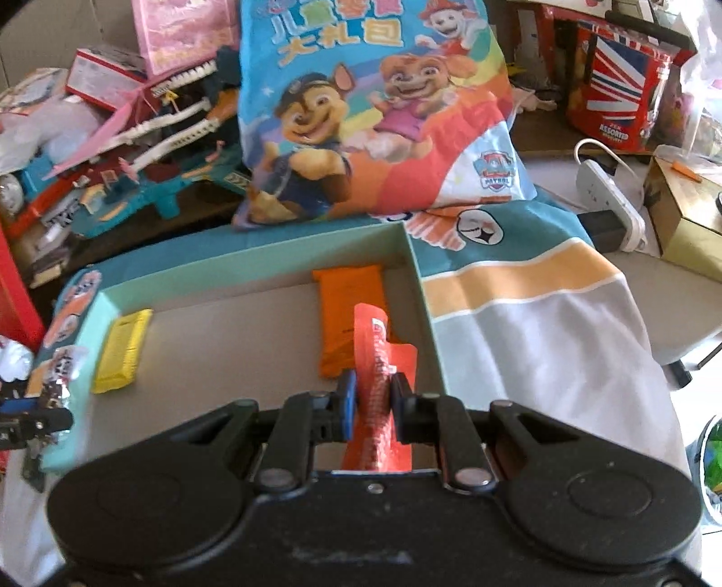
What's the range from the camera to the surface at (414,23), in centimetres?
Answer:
Maybe 37.2 centimetres.
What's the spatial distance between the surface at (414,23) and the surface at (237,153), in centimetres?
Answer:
Looks like 35.2 centimetres.
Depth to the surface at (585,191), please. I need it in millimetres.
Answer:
That's 404 millimetres.
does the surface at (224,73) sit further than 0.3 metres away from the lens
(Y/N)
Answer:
Y
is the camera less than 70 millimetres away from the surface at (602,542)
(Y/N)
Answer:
Y
